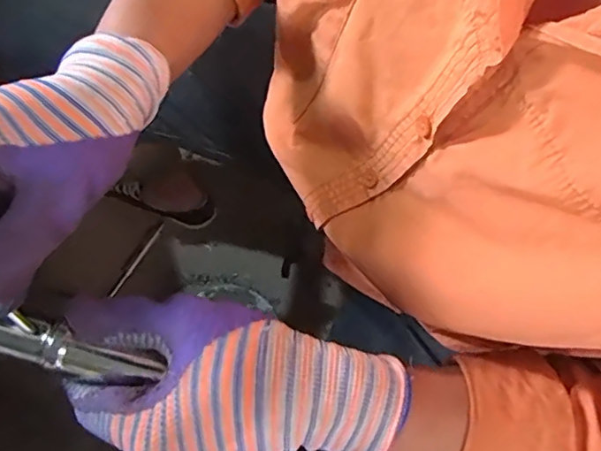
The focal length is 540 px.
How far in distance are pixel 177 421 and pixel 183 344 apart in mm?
31

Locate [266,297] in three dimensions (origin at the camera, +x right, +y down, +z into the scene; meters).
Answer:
(-0.057, 0.120, 0.896)

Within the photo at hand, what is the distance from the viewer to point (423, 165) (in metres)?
0.273

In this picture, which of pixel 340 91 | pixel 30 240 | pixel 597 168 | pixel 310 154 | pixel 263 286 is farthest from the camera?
pixel 263 286

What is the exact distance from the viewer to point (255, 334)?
0.774ft

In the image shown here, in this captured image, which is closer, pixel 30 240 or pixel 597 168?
pixel 597 168

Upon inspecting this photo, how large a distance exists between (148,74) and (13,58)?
303 millimetres

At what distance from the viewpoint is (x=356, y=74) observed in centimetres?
28.3

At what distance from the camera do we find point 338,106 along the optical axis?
306mm

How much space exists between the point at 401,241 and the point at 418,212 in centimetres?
1.8

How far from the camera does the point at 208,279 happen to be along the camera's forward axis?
0.886 metres

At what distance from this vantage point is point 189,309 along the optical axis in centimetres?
23.9

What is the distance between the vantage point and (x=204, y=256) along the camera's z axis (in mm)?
891

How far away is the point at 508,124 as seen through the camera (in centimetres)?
22.0

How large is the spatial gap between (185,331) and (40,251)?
0.070m

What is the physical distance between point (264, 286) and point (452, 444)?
659 millimetres

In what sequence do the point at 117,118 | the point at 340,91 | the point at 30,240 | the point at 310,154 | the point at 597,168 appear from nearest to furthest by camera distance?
the point at 597,168 < the point at 30,240 < the point at 117,118 < the point at 340,91 < the point at 310,154

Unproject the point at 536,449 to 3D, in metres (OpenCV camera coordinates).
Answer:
(0.111, 0.106, 0.260)

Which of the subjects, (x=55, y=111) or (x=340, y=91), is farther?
(x=340, y=91)

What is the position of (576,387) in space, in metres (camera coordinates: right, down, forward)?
(0.141, 0.083, 0.281)

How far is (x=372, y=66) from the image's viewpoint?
27.3cm

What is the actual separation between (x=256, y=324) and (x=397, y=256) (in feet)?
0.302

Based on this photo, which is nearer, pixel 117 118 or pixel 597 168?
pixel 597 168
